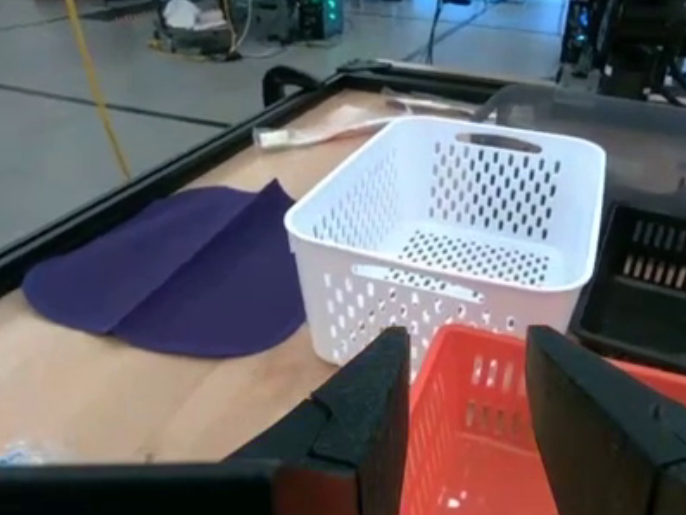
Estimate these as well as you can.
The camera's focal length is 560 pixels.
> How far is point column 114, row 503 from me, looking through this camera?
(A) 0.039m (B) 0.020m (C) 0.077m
(A)
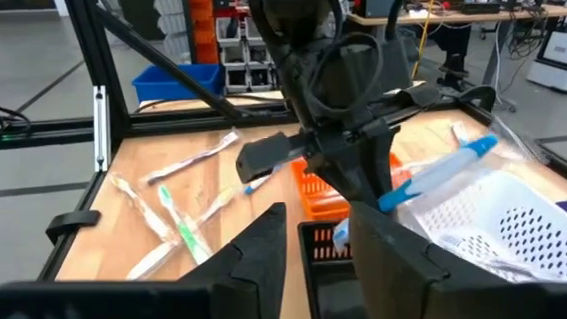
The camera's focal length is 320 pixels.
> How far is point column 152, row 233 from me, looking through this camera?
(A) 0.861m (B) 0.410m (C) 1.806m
(B)
